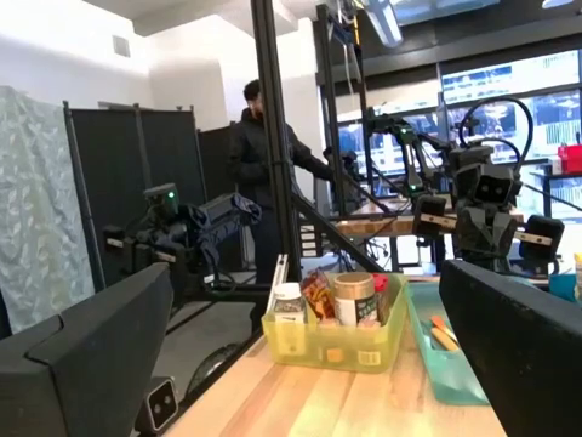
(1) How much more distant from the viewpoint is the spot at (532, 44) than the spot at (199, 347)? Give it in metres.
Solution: By about 1.40 meters.
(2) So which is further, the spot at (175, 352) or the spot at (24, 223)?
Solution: Looks like the spot at (175, 352).
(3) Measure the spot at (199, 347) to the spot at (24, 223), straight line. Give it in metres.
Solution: Just about 1.33 meters.
